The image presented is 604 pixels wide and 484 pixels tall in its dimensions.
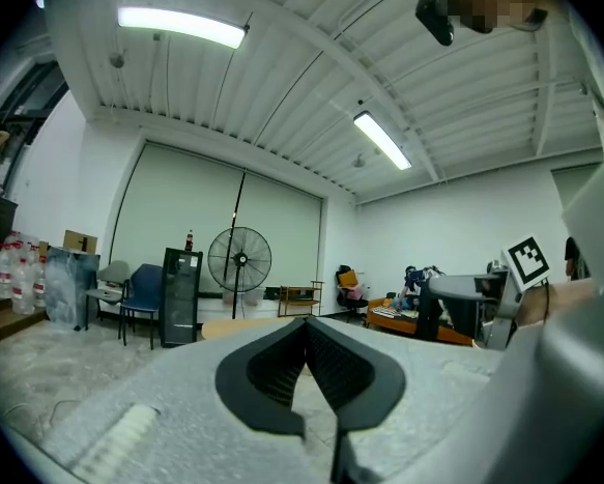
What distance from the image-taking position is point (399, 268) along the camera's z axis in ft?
9.181

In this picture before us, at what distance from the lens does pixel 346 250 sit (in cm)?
350.5

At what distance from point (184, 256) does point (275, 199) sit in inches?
74.50

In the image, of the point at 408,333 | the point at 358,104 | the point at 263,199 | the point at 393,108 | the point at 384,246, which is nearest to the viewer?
the point at 393,108

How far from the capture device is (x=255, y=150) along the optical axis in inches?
95.13

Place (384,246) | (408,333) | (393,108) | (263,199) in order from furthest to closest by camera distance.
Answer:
(384,246) → (263,199) → (408,333) → (393,108)

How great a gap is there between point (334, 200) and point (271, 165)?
5.183 feet

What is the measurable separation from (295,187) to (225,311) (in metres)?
2.586

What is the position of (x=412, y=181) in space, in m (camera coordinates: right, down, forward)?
(2.247, -1.228, 2.662)

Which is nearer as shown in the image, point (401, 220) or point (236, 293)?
point (236, 293)

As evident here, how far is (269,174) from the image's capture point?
2738mm

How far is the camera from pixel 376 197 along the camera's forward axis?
3.355 meters

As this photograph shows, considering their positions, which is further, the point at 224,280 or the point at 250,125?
the point at 250,125

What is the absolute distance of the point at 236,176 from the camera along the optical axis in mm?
2484

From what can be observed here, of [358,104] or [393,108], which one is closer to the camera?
[393,108]

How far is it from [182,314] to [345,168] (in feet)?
11.120

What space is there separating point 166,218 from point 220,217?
31.63 inches

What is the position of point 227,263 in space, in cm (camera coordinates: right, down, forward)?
(-89.6, 26.2, 177.5)

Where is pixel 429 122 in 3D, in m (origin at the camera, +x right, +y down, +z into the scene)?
(1.649, -1.561, 1.387)

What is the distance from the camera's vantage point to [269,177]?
2.832 metres

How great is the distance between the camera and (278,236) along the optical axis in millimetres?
2836

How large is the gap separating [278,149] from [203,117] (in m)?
1.314

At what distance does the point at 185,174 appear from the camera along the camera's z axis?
200.7 cm
